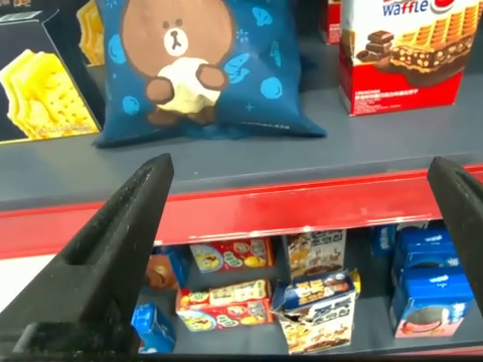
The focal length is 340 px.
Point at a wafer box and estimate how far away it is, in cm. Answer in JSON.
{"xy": [406, 36], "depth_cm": 26.0}
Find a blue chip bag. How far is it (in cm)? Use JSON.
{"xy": [204, 63], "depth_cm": 23.8}
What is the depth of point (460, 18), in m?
0.26
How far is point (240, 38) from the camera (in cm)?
24.0
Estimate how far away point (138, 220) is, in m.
0.09
